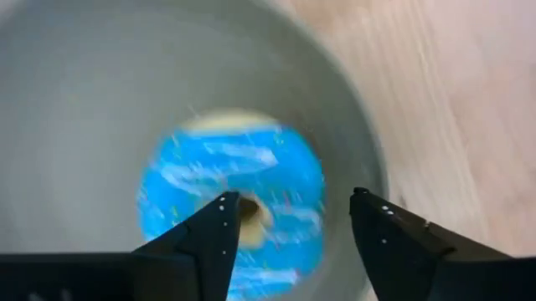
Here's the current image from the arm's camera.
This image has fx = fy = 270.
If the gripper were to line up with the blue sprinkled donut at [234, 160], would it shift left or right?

left

